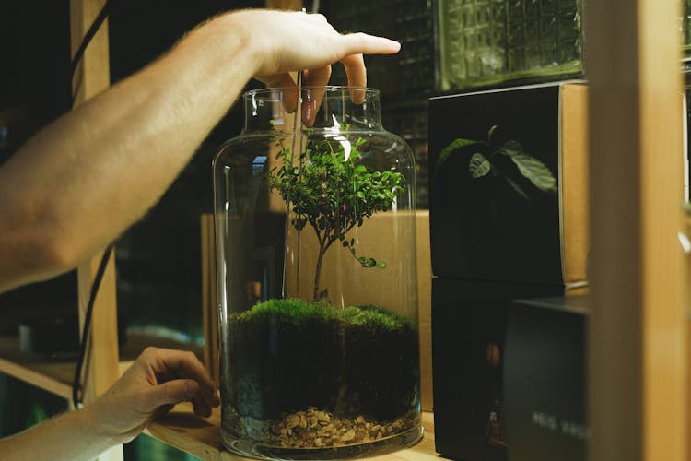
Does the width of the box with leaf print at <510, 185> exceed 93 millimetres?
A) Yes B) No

A

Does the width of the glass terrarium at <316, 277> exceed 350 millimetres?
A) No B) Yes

A

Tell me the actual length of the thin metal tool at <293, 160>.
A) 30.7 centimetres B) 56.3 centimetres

A

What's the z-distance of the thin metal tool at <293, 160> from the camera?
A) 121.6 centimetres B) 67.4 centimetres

A

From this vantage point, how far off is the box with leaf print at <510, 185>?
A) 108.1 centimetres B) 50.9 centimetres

A

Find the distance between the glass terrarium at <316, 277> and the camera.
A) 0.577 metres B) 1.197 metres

B

